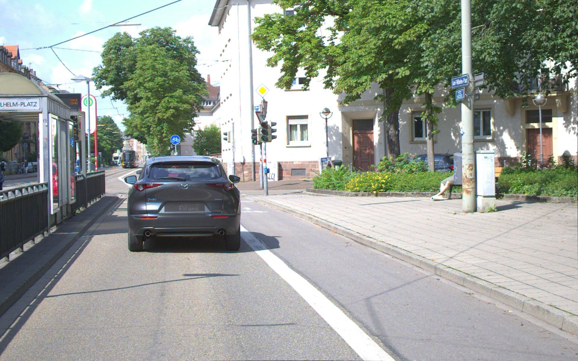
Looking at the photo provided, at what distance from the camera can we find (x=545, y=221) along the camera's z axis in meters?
19.6

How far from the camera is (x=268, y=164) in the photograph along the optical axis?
50655mm

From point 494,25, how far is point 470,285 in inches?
635

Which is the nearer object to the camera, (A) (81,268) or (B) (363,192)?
(A) (81,268)

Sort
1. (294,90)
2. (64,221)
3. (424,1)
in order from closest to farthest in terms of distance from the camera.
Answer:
1. (64,221)
2. (424,1)
3. (294,90)

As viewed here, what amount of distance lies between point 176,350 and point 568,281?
17.1ft

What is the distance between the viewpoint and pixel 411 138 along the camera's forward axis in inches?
2084

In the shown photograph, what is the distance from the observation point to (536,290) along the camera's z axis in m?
11.0

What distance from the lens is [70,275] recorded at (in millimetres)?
13277

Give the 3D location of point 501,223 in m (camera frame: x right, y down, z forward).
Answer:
(4.05, 0.89, 19.51)

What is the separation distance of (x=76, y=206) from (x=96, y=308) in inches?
509

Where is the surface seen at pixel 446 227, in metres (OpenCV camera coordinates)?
(3.04, 0.96, 19.69)

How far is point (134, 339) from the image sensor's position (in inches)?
340

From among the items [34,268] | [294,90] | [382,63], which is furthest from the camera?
[294,90]

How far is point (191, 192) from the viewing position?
15.5m

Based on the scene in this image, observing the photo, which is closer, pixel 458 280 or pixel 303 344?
pixel 303 344

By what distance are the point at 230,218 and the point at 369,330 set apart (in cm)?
658

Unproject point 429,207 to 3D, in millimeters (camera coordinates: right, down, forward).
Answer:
(3518, 754, 25496)

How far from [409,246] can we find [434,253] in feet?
3.95

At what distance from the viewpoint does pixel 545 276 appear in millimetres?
11935

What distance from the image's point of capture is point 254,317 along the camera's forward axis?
9988 mm

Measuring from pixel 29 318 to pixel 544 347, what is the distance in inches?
185

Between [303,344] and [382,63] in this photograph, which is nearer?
[303,344]
